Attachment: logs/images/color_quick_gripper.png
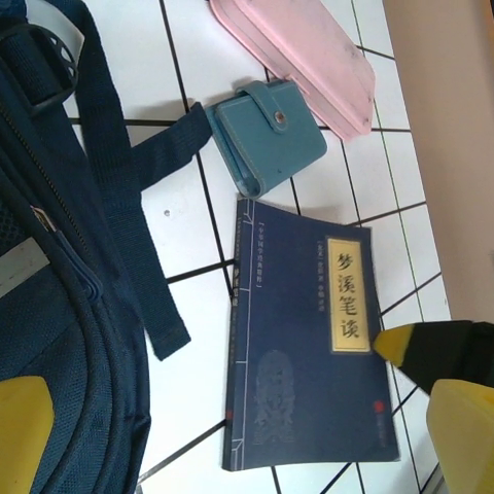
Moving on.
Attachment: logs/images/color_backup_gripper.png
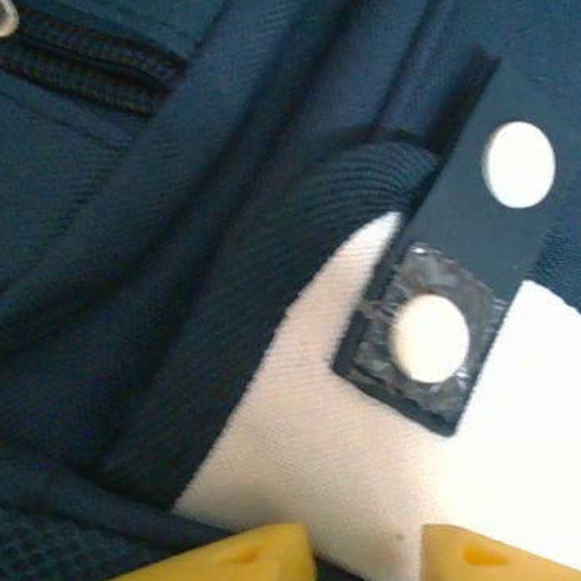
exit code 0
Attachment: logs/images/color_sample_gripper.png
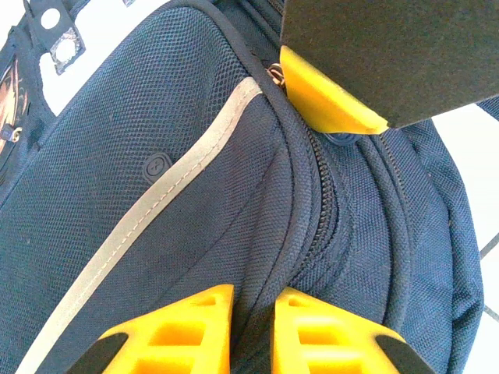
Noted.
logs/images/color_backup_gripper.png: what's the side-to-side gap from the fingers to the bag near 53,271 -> left: 1.6 in
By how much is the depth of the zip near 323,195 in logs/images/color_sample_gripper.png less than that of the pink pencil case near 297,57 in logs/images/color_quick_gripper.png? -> 9.6 in
